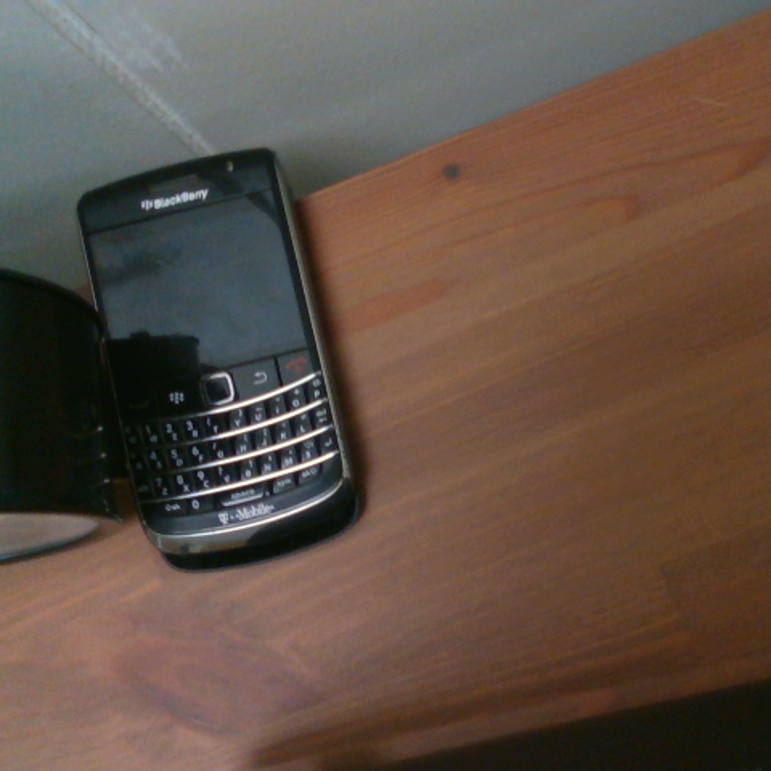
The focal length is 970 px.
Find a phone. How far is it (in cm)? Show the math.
Position in the image: (219, 362)
Edge pixels: (178, 165), (259, 558)
Size in the image = √((259 − 178)² + (558 − 165)²) = 401 px
Real size ≈ 10.8 cm
Depth = focal length × real size / size in the image = 970 × 10.8 / 401 = 26.1 cm
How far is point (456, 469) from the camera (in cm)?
26.8
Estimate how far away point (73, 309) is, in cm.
22.7
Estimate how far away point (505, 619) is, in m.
0.26
